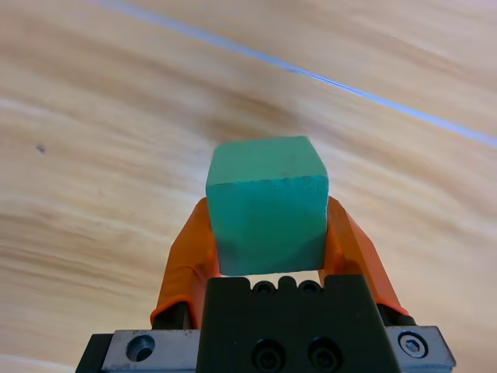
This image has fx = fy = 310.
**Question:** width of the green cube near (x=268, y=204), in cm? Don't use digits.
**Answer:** Four centimetres.

